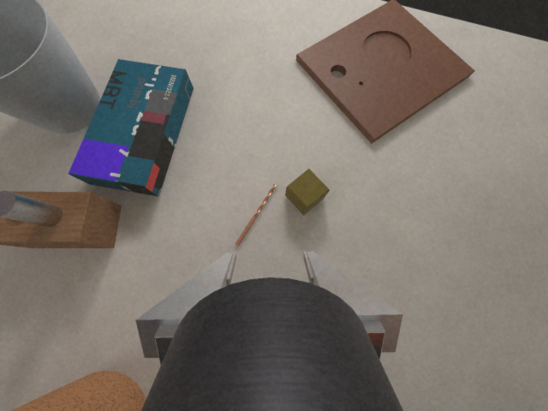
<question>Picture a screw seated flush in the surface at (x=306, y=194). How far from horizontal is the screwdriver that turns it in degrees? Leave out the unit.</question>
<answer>90</answer>
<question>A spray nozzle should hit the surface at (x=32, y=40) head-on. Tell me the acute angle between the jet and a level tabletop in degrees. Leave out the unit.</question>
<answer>11</answer>
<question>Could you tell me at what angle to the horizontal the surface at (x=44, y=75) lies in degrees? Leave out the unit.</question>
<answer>82</answer>
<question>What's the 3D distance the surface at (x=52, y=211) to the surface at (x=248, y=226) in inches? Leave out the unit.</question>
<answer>5.3</answer>
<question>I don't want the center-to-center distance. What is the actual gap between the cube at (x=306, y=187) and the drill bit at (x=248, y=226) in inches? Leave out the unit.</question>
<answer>0.4</answer>
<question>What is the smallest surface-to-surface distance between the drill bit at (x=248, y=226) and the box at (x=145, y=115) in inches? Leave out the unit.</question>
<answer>3.2</answer>
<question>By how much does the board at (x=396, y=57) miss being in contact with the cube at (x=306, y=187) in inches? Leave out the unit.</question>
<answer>2.8</answer>
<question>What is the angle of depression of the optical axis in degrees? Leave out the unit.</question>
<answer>74</answer>
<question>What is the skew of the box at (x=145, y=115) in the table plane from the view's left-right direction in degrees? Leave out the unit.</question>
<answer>80</answer>
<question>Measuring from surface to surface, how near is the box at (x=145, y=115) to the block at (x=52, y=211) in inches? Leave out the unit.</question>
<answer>0.5</answer>
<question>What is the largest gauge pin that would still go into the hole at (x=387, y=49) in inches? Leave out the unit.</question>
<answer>2.0</answer>
